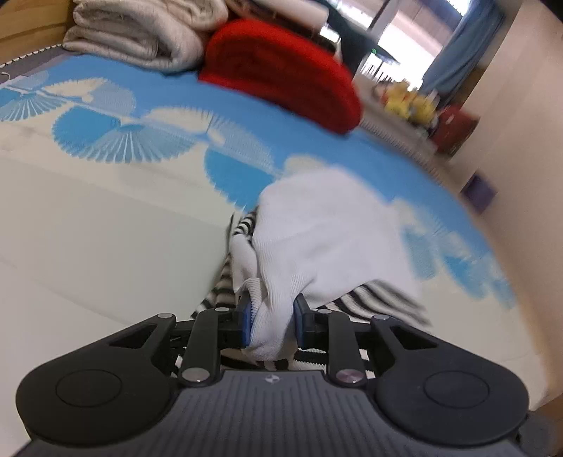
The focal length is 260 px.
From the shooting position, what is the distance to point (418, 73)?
173.4 cm

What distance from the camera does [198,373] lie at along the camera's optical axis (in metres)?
0.060

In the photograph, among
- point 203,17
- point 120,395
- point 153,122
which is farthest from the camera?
point 203,17

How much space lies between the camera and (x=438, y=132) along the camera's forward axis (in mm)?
1408

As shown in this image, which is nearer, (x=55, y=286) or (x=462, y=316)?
(x=55, y=286)

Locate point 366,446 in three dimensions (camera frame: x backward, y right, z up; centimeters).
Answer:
(-3.7, 1.8, -4.1)

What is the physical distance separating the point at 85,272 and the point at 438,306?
0.539m

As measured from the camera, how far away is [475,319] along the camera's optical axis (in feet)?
1.484

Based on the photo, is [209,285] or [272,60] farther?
[272,60]

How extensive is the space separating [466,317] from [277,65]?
844mm

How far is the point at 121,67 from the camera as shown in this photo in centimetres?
55.6

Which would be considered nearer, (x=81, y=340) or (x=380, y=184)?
(x=81, y=340)

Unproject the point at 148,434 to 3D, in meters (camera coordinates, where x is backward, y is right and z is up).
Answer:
(-0.037, -0.026, -0.040)

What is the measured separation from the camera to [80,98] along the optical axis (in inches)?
14.63

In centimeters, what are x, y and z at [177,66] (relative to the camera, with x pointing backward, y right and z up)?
(-62.8, -29.3, 51.1)

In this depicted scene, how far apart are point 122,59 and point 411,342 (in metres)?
0.940

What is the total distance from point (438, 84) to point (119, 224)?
2.246 m

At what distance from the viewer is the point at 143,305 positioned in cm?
20.8

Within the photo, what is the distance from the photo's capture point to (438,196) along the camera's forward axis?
103.1cm

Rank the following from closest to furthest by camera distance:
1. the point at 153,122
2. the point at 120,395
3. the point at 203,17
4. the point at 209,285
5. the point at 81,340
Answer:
the point at 120,395, the point at 81,340, the point at 209,285, the point at 153,122, the point at 203,17

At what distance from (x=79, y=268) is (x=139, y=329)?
17.7cm

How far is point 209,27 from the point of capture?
0.618 metres

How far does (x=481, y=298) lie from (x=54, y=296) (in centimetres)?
86.4
